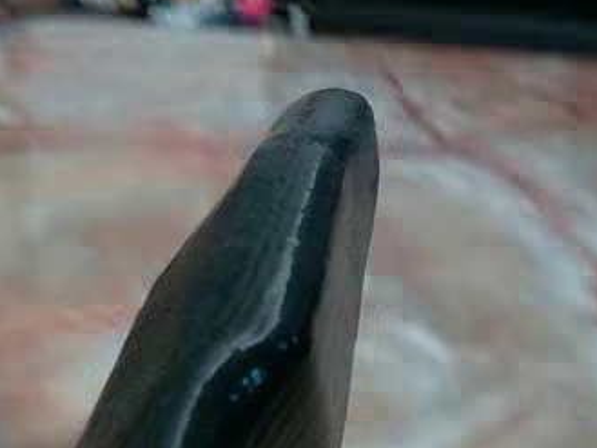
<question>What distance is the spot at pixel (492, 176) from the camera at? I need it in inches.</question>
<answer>Looks like 17.1 in.</answer>
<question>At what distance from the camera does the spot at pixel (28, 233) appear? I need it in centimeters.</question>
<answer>About 37.9 cm from the camera.</answer>
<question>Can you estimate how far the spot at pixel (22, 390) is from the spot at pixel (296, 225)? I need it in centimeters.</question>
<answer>It comes to 23.6 cm.</answer>
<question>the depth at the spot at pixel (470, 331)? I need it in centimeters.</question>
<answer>I'd say 29.6 cm.</answer>
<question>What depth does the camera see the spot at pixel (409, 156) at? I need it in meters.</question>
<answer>Estimated at 0.464 m.</answer>
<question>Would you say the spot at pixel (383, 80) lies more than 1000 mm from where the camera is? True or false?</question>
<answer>False.</answer>
